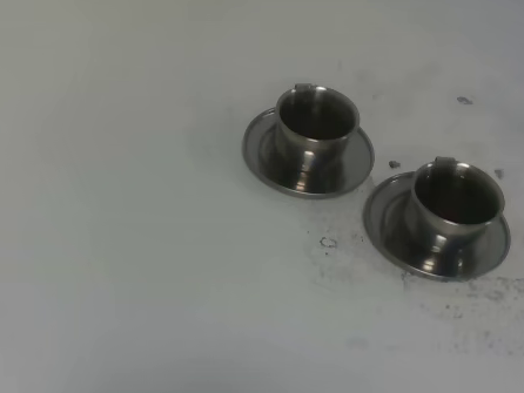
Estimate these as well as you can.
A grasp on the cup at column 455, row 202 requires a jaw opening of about 6 cm.
